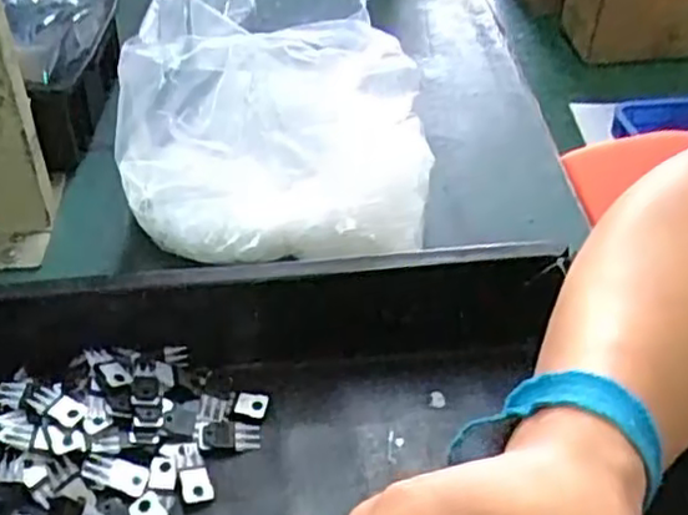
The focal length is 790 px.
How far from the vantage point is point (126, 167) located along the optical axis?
0.475 m

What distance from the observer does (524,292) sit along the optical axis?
0.481 m

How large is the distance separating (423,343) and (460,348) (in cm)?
2.4

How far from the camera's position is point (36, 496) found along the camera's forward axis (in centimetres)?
40.9

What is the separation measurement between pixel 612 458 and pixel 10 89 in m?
0.432

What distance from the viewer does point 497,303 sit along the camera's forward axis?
1.585ft

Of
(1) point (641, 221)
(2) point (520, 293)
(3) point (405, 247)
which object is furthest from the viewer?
(3) point (405, 247)

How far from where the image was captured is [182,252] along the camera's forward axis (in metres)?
0.554

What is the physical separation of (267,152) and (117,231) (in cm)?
16.3

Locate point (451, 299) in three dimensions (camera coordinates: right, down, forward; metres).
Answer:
(0.063, 0.025, 0.478)

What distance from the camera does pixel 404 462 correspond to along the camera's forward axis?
0.441m

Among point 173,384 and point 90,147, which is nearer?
point 173,384

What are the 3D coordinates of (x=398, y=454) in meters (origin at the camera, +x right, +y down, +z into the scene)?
(0.029, 0.108, 0.444)

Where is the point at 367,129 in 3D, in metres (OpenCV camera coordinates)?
(0.015, -0.082, 0.501)

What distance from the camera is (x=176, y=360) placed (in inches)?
18.33

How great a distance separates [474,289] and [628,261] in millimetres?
120

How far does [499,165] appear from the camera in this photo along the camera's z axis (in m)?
0.692

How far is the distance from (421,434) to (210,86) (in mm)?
226

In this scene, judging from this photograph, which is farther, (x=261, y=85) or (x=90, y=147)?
(x=90, y=147)

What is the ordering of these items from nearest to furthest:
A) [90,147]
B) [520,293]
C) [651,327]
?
[651,327] → [520,293] → [90,147]

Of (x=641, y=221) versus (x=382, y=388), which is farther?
(x=382, y=388)

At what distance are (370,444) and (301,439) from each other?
39 millimetres

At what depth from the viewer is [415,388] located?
0.488 meters
